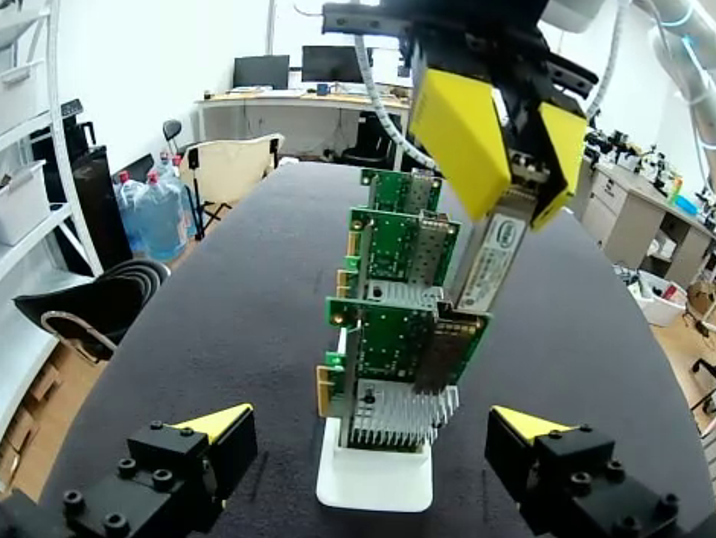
what's the real distance the surface at (188, 336) to the surface at (619, 294)
Measure in centimetres. Digits only.
60.6
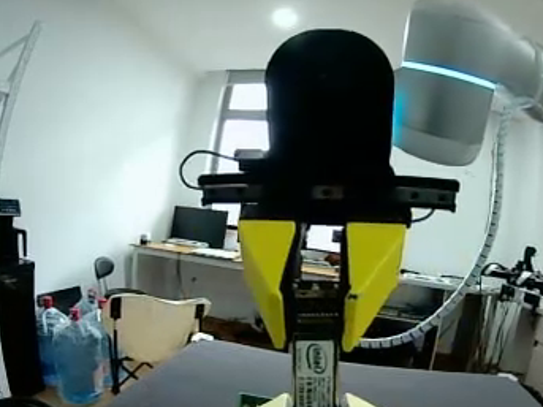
what's the real distance the surface at (179, 38) to the optical module near (312, 380)
Measure in centimetres. Digits only.
321.5
